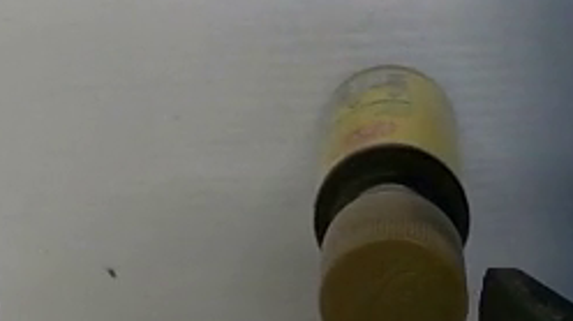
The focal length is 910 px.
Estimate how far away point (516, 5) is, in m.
0.294
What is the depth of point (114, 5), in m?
0.311
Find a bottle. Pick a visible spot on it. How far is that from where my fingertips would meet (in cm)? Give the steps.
Where the fingertips would meet: at (229, 286), depth ≈ 14.9 cm
Bottle: at (389, 197), depth ≈ 18.3 cm
Ahead = object depth - fingertip depth = 18.3 - 14.9 = 3.4 cm
Right of the fingertips ≈ 3.1 cm
Down from the fingertips ≈ -1.4 cm
Distance = sqrt(ahead^2 + right^2 + down^2) = sqrt(3.4^2 + 3.1^2 + (-1.4)^2) = 4.8 cm
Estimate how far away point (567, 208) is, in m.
0.311
